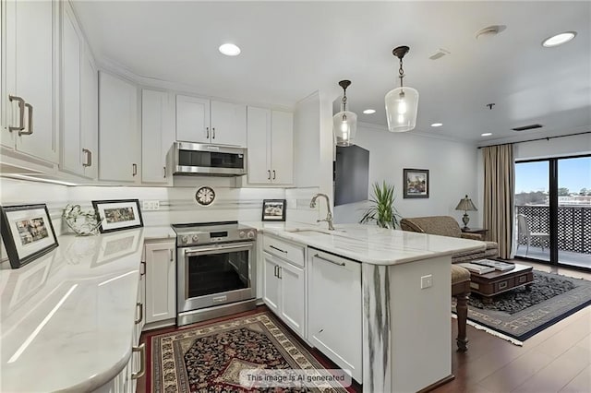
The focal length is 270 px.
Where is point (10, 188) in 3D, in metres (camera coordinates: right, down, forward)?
(-1.61, -0.04, 1.55)

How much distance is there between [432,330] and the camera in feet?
5.70

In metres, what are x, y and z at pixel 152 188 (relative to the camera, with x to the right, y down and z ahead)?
(-1.58, -0.09, 3.05)

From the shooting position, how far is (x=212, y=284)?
2.79 m

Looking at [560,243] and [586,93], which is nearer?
[586,93]

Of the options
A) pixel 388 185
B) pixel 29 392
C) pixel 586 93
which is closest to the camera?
pixel 29 392

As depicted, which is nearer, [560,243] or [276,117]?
[276,117]

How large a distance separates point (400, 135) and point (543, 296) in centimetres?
304

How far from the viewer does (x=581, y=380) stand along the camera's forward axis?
1906 mm

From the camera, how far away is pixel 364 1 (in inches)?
62.6

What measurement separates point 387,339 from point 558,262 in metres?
5.63

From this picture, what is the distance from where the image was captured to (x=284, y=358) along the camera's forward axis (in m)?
2.09

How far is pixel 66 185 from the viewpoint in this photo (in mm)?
2447

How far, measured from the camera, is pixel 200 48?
2113 millimetres

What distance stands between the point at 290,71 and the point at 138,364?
247cm

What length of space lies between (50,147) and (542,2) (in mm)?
2745

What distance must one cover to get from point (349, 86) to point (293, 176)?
1.24m

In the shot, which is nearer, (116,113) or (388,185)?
(116,113)

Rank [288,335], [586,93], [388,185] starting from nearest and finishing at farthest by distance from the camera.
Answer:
[288,335]
[586,93]
[388,185]

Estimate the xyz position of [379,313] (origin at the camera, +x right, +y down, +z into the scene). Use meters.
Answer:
(0.48, 0.67, 1.57)

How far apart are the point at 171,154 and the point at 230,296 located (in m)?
1.59

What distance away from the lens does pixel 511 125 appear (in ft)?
15.0

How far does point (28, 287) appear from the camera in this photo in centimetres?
104
